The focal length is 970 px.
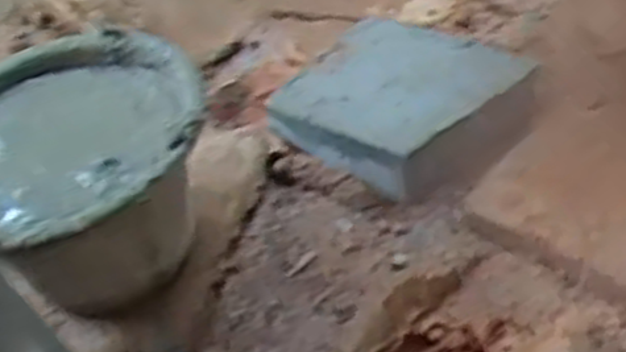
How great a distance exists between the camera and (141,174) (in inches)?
30.78

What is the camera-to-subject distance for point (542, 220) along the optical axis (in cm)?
92.1

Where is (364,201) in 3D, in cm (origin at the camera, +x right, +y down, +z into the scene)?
(5.4, 2.6, 102.0)

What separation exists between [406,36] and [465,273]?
34.4cm

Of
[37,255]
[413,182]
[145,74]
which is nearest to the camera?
[37,255]

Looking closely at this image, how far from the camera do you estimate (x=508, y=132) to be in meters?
1.039

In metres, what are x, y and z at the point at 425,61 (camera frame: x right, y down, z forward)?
(0.125, -0.128, 1.079)

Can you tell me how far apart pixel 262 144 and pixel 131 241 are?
257mm

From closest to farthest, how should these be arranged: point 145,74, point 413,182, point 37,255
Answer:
point 37,255 < point 145,74 < point 413,182

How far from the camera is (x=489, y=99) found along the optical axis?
101.6 centimetres

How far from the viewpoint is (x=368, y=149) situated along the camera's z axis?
102.3 cm

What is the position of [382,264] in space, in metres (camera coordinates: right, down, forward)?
(0.070, 0.088, 0.967)

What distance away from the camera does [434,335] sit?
920 millimetres

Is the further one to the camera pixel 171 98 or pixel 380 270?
pixel 380 270

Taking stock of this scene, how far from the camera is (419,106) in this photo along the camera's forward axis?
3.346ft

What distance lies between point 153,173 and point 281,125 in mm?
303

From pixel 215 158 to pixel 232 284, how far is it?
0.561ft

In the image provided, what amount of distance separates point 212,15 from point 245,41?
0.097 metres

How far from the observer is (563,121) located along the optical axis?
1.021 meters

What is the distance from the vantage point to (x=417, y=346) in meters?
0.919

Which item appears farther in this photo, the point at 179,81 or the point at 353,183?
the point at 353,183

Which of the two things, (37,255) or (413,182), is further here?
(413,182)

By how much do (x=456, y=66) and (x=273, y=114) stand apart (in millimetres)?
207
